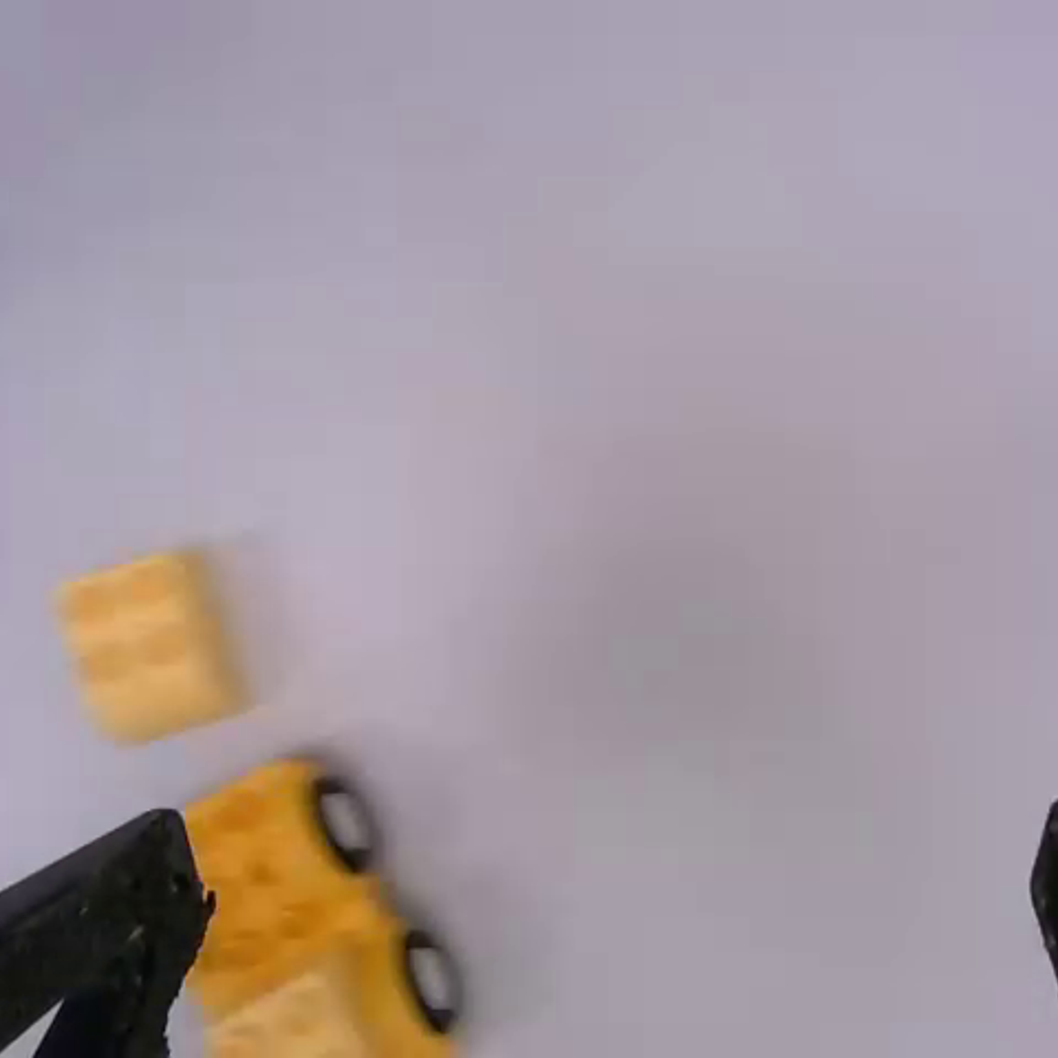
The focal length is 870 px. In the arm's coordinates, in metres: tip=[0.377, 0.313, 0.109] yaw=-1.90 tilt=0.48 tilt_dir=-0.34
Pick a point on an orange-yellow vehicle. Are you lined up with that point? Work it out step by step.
Orange-yellow vehicle: pixel (311, 968)
Where the gripper would land: (614, 679)
Error right in the picture ≈ -0.071 m
Error up in the picture ≈ -0.063 m
Picture right, in the arm's axes = (cos(yaw), sin(yaw)) = (cos(-1.90), sin(-1.90)) = (-0.323, -0.946)
Picture up, in the arm's axes = (-sin(yaw), cos(yaw)) = (0.946, -0.323)
Move = error right × picture right + error up × picture up = -0.071 × (-0.323, -0.946) + (-0.063) × (0.946, -0.323) = (-0.037, 0.088) m
Goal = tip + move = (0.377, 0.313) + (-0.037, 0.088) = (0.340, 0.401) m
Length of the move = √((-0.037)² + 0.088²) = 0.095 m
Lined up (within 0.02 m)? 0.095 ≥ 0.02, so no
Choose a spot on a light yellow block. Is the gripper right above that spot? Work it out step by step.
Light yellow block: pixel (139, 622)
Where the gripper would land: (614, 679)
Error right in the picture ≈ -0.119 m
Error up in the picture ≈ 0.017 m
Picture right, in the arm's axes = (cos(yaw), sin(yaw)) = (cos(-1.90), sin(-1.90)) = (-0.323, -0.946)
Picture up, in the arm's axes = (-sin(yaw), cos(yaw)) = (0.946, -0.323)
Move = error right × picture right + error up × picture up = -0.119 × (-0.323, -0.946) + 0.017 × (0.946, -0.323) = (0.055, 0.107) m
Goal = tip + move = (0.377, 0.313) + (0.055, 0.107) = (0.432, 0.420) m
Length of the move = √(0.055² + 0.107²) = 0.120 m
Lined up (within 0.02 m)? 0.120 ≥ 0.02, so no
